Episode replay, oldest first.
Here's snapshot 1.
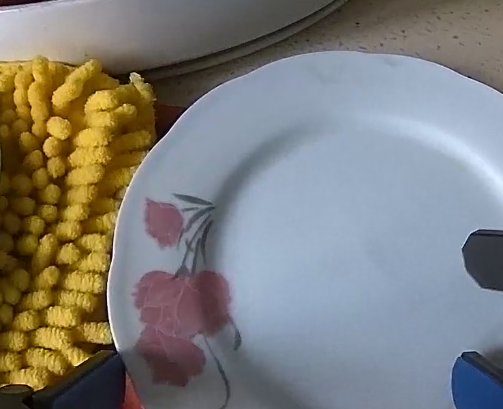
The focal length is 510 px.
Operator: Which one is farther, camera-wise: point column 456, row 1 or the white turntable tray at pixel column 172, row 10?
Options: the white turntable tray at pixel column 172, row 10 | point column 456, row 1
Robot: point column 456, row 1
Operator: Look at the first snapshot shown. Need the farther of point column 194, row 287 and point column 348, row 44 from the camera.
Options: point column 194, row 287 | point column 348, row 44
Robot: point column 348, row 44
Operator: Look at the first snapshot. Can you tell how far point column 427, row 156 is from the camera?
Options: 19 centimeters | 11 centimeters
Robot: 19 centimeters
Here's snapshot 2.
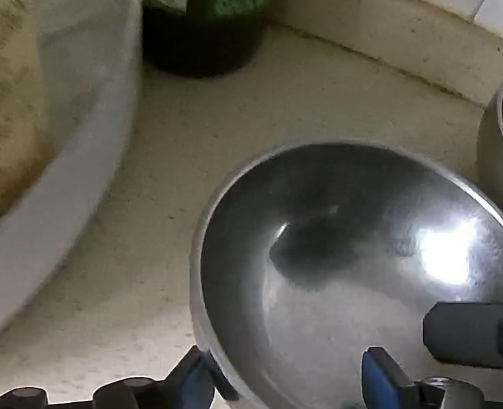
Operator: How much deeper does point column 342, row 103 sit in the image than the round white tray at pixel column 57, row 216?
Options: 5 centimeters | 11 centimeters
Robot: 11 centimeters
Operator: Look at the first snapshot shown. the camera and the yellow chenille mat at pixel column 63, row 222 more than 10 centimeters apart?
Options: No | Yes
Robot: Yes
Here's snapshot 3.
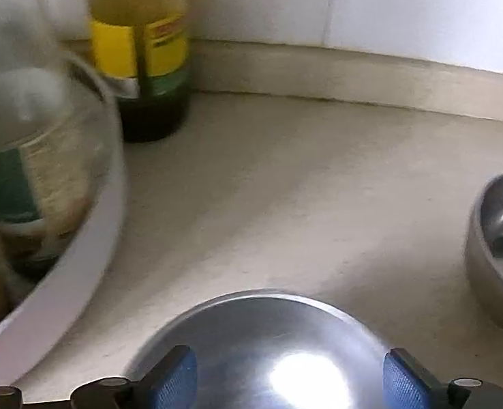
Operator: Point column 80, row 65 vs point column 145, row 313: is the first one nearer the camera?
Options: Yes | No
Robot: No
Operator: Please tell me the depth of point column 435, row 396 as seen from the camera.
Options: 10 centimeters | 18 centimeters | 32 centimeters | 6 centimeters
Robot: 10 centimeters
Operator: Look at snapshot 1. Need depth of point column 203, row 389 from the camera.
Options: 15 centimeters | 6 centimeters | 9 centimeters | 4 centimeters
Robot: 15 centimeters
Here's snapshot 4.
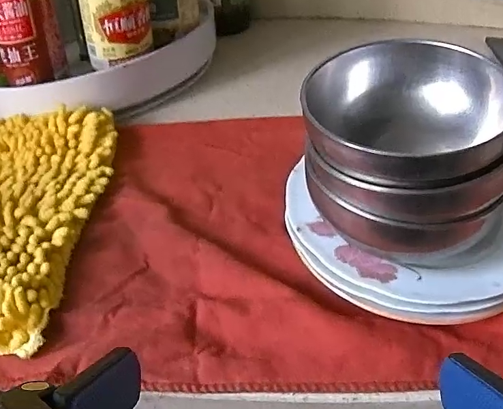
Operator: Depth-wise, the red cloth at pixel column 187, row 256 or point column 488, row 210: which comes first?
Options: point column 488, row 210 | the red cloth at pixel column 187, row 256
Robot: point column 488, row 210
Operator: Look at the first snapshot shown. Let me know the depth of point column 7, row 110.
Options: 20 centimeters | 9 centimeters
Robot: 20 centimeters
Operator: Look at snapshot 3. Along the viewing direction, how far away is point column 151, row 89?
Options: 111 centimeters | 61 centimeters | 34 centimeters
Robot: 34 centimeters
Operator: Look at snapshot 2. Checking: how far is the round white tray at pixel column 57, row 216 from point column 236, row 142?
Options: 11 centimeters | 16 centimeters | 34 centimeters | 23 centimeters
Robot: 11 centimeters
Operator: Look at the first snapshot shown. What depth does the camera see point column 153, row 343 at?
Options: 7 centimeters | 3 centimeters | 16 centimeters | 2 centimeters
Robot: 16 centimeters
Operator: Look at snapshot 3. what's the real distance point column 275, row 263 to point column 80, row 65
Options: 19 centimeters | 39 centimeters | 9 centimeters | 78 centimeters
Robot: 19 centimeters
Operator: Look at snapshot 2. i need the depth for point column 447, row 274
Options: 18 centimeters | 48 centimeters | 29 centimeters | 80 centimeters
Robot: 18 centimeters
